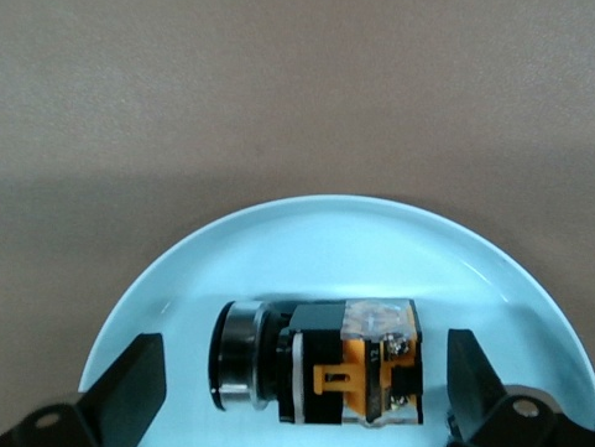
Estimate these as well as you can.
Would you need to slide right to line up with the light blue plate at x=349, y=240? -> Yes.
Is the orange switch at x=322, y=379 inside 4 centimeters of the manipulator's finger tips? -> Yes.
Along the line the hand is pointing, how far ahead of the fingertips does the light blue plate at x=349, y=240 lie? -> Roughly 1.1 centimeters.
